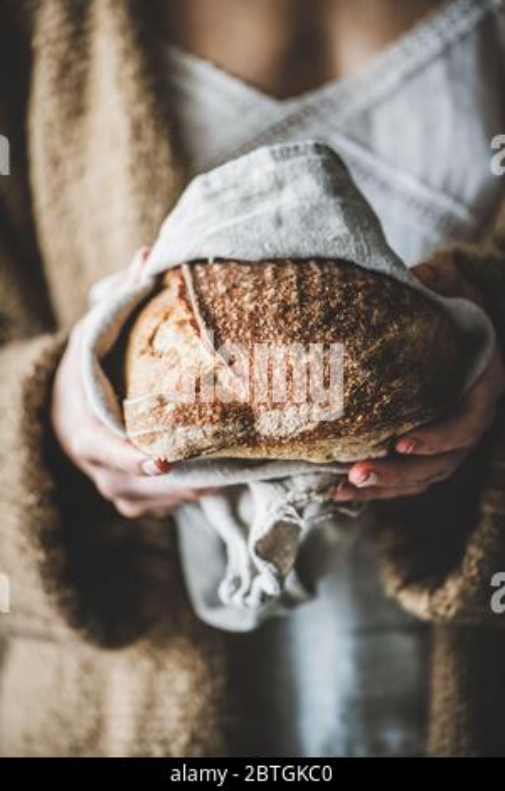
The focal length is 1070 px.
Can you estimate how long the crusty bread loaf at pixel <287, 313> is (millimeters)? 206mm
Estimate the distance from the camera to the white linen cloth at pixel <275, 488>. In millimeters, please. 724mm
